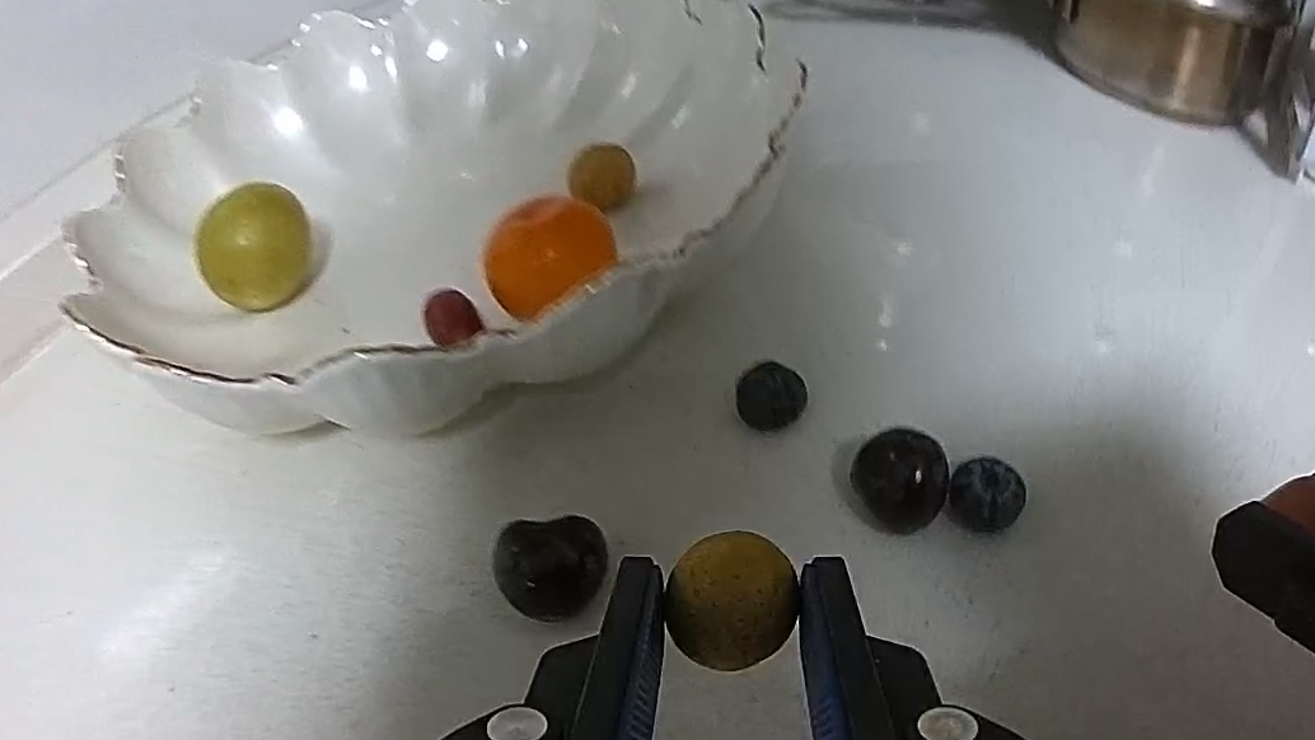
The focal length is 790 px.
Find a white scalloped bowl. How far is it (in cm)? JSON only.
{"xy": [424, 122], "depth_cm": 35.2}
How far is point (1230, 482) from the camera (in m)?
0.224
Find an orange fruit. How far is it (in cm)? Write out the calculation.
Location: (551, 243)
Endpoints: (488, 287), (600, 212)
Size in the image = sqrt((600 - 488)^2 + (287 - 212)^2) = 135 px
Actual size ≈ 4.4 cm
Distance = focal length * actual size / size in the image = 790 * 4.4 / 135 = 25.7 cm
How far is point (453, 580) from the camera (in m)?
0.204
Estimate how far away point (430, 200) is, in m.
0.319
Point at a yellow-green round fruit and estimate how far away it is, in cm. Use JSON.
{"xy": [254, 243], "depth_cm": 24.5}
